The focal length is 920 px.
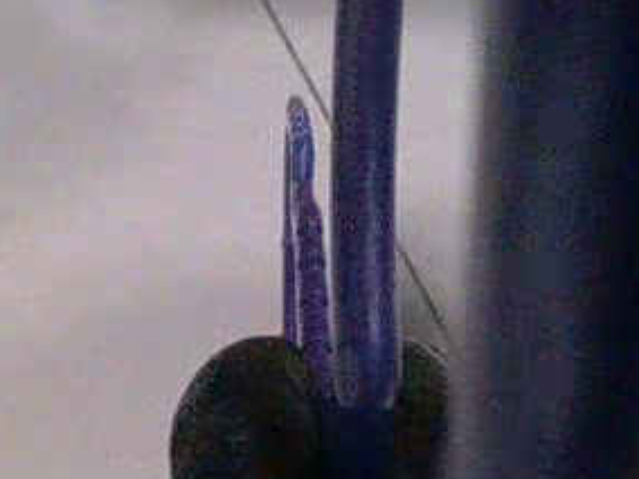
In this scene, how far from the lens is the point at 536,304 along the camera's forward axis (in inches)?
3.35

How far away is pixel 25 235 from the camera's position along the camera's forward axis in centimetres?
70.3

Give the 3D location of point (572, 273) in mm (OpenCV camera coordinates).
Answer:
(23, 3, 85)

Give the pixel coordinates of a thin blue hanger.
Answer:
(367, 122)

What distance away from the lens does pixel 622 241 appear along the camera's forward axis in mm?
85

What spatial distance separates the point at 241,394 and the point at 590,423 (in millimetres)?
32

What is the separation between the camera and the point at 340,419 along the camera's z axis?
78 mm

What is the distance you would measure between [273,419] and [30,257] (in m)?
0.660

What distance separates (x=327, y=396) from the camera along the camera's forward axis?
0.257ft

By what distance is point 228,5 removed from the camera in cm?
75.5

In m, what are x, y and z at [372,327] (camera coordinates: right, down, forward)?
(0.004, 0.008, 0.081)

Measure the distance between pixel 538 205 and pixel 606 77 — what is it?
0.012 meters

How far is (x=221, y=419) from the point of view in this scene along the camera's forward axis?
0.243ft

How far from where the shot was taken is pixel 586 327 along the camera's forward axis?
8.5 centimetres
